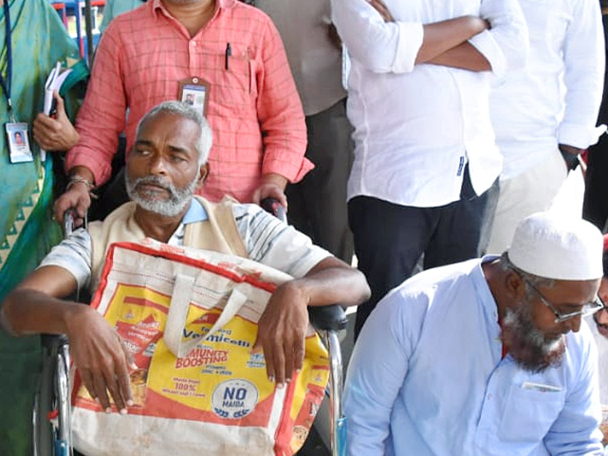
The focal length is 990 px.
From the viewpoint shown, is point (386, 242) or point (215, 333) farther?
point (386, 242)

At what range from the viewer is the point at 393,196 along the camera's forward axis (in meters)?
3.05

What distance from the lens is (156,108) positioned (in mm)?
2382

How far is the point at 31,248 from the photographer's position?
2.66 meters

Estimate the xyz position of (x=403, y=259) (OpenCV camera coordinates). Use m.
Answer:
(0.31, 0.10, 3.11)

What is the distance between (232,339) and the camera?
7.12ft

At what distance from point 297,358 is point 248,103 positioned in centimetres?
97

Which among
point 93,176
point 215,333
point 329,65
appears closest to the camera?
point 215,333

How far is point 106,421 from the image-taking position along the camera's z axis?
2.11m

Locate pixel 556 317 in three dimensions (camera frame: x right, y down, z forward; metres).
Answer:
(0.55, 0.19, 2.18)

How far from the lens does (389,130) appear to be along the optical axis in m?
3.08

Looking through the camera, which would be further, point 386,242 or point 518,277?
point 386,242

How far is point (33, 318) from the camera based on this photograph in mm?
2090

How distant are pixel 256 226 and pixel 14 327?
63 centimetres

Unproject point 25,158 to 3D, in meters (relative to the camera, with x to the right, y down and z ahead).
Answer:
(-0.75, -0.19, 2.64)

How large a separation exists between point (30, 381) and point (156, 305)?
28.0 inches

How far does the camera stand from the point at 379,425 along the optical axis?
2.33m

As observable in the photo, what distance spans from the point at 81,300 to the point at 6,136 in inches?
22.3

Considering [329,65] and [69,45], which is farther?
[329,65]

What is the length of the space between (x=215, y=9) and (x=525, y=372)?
1344mm

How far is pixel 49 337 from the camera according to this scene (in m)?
2.12

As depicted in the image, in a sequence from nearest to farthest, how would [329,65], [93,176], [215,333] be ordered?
[215,333] < [93,176] < [329,65]

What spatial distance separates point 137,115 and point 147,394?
0.95 m
